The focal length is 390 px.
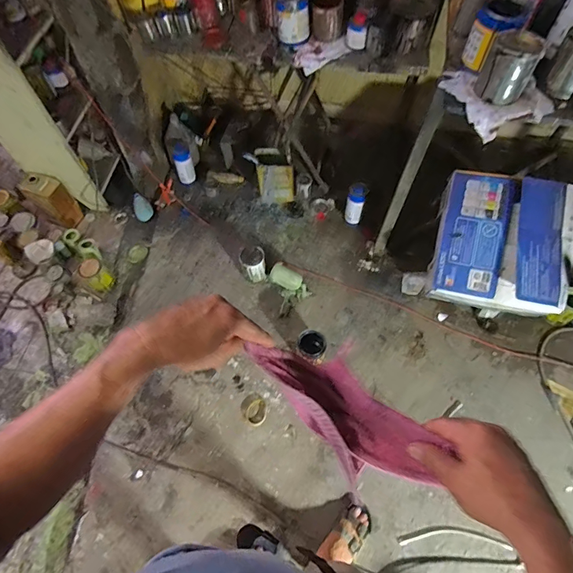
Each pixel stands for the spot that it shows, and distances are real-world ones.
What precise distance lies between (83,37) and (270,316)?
3.980 feet

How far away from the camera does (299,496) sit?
1.307 m

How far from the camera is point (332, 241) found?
1794 millimetres

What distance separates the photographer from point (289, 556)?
4.000 feet

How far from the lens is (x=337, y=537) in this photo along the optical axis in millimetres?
1183

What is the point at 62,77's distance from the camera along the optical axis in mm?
1748

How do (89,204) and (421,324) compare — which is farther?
(89,204)

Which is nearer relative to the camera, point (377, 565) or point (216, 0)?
point (377, 565)

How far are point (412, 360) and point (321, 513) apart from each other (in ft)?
2.080

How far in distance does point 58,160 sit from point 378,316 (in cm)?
152.6

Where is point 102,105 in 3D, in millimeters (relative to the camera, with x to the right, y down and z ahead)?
(-774, -764, 1660)

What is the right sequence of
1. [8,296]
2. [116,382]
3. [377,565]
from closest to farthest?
[116,382], [377,565], [8,296]

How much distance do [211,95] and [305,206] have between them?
0.857 m

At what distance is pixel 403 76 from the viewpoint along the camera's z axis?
6.267ft

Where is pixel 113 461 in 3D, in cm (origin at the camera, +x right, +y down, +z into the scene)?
(-60.0, 60.6, 136.8)

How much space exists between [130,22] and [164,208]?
29.10 inches

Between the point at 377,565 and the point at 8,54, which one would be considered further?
the point at 8,54

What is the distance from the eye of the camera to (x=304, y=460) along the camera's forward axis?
53.50 inches

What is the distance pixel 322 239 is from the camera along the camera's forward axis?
179.6 centimetres

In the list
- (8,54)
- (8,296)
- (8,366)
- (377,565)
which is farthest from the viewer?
(8,296)

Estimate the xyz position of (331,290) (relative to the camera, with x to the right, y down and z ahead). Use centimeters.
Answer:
(19.0, 1.6, 167.3)

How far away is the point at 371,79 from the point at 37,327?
6.311ft

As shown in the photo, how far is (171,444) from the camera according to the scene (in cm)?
139.8
